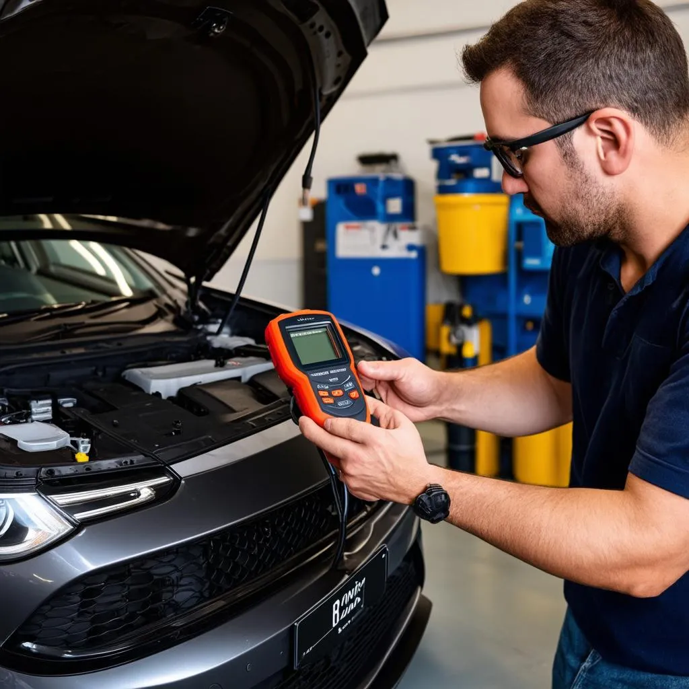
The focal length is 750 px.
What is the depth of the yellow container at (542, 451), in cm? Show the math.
Opposite edges: (563, 425), (563, 487)
Real span ≈ 29.4 cm
Span in the image = 487 - 425 = 62 px
Depth = focal length · real span / span in the image = 750 · 29.4 / 62 = 355.6 cm
